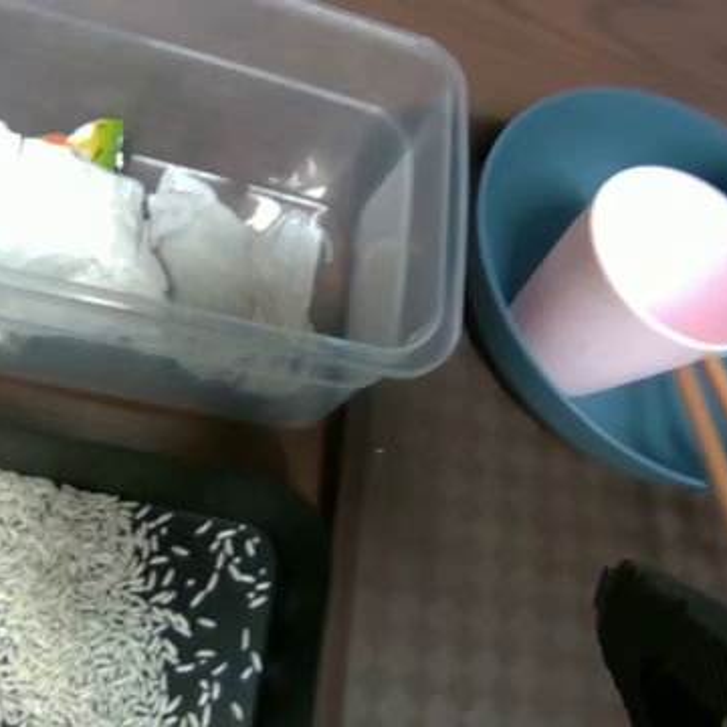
lateral correction for the pink cup: right
the blue plate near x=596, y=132 fingertip range (cm): 32.6
fingers to the pink cup forward along the approach axis (cm): 18.8
